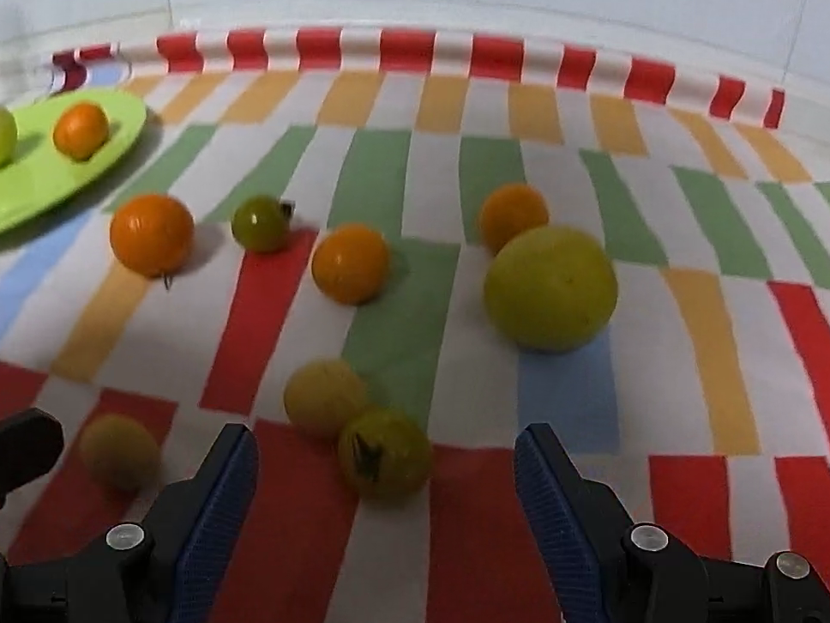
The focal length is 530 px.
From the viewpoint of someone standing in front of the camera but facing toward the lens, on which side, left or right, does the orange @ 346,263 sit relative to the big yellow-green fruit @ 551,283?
right
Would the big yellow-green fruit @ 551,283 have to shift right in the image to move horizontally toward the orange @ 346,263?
no
